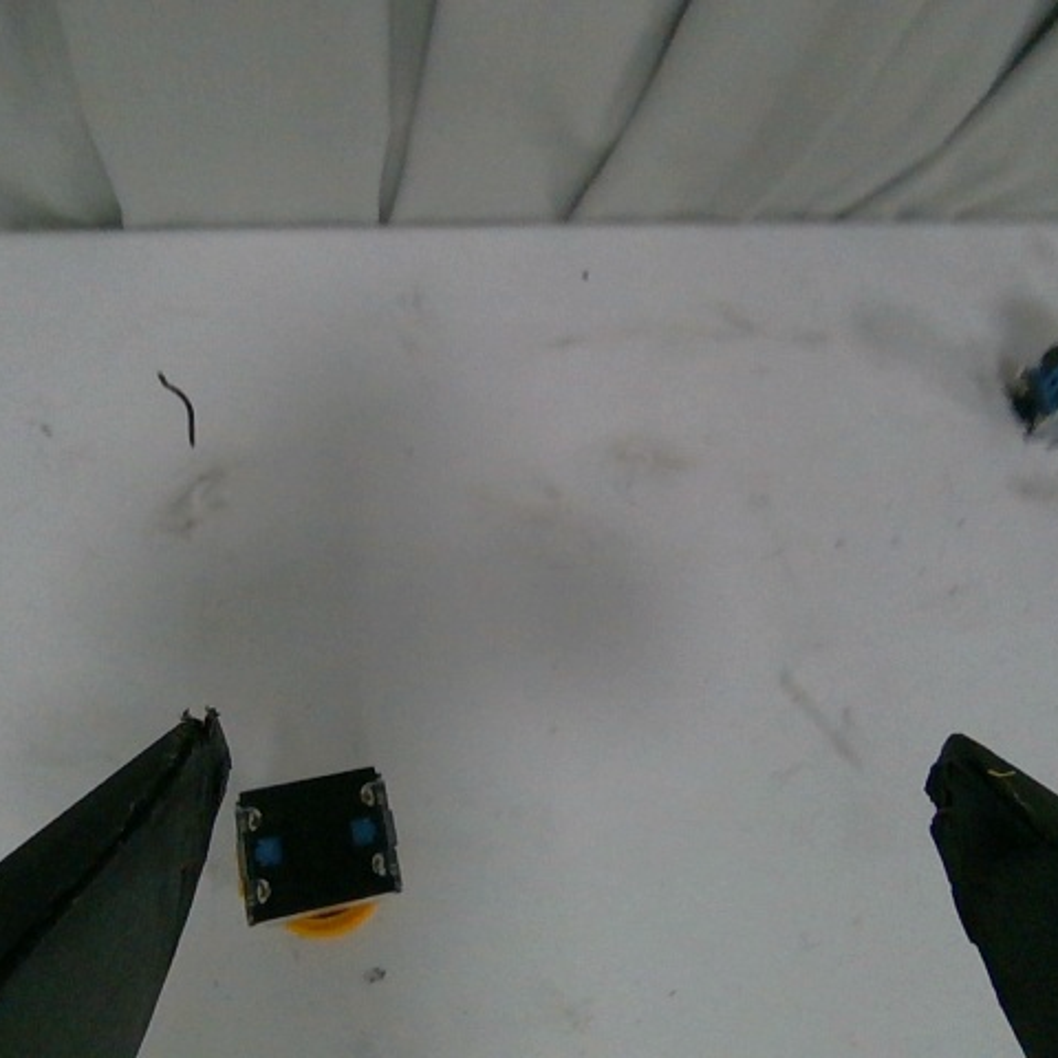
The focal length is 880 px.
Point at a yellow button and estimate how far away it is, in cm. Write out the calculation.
Pixel: (314, 847)
Opposite edges: (238, 873), (398, 841)
Span in the image = √((398 − 238)² + (873 − 841)²) = 163 px
Actual span ≈ 3.7 cm
Depth = focal length × actual span / span in the image = 880 × 3.7 / 163 = 20.0 cm
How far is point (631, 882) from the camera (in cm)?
28.2
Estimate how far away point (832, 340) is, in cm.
39.9
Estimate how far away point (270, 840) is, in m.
0.203
